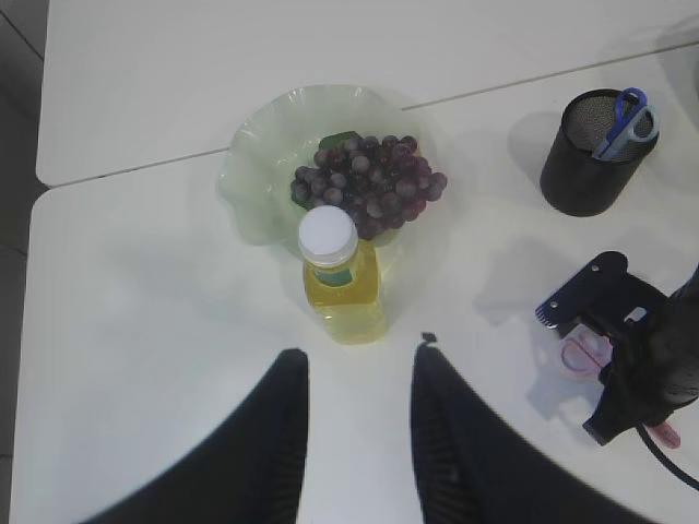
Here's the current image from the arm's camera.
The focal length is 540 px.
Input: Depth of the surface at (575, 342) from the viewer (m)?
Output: 0.507 m
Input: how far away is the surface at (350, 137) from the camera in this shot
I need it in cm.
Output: 57.5 cm
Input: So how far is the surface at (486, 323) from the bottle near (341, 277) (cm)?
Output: 19.8 cm
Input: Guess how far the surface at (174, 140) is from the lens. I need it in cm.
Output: 67.9 cm
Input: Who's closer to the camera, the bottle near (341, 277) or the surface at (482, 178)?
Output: the bottle near (341, 277)
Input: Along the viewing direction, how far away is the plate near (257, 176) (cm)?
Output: 60.9 cm
